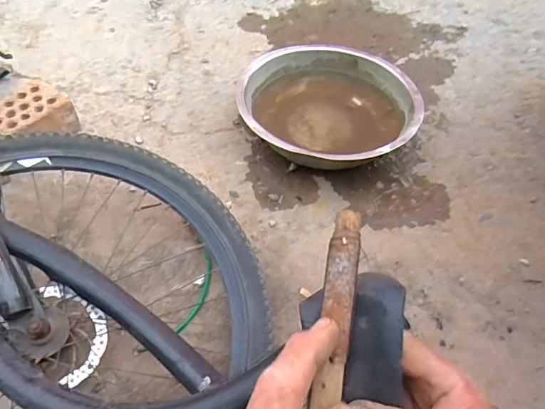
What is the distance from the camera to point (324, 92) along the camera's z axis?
1.07 meters

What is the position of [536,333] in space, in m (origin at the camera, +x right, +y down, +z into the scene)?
(0.440, 0.216, 0.748)

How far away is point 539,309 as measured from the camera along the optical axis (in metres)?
0.77

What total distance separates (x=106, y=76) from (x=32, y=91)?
218mm

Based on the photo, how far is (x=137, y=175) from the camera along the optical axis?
0.75 metres

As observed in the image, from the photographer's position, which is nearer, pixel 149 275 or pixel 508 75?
pixel 149 275

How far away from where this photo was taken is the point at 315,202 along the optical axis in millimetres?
899

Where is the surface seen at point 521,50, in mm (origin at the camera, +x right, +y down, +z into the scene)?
(697, -431, 1252)

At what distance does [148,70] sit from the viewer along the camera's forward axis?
1153 mm

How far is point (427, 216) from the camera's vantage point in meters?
0.89

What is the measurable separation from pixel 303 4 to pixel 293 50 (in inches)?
15.24

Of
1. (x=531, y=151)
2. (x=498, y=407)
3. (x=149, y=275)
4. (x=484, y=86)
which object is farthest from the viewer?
(x=484, y=86)

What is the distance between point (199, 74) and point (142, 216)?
46.2 centimetres

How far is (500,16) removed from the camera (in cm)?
137.3

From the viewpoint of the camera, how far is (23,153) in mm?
717

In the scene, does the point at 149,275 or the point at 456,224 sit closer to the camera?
the point at 149,275

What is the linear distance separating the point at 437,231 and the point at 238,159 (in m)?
0.43

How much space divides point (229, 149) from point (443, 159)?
0.47 metres

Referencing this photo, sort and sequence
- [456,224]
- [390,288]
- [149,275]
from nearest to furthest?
[390,288] < [149,275] < [456,224]

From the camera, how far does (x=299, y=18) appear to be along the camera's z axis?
52.11 inches

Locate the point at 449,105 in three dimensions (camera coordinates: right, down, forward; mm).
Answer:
(429, -239, 1087)

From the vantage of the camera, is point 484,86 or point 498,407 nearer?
point 498,407

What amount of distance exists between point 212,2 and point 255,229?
0.86 m
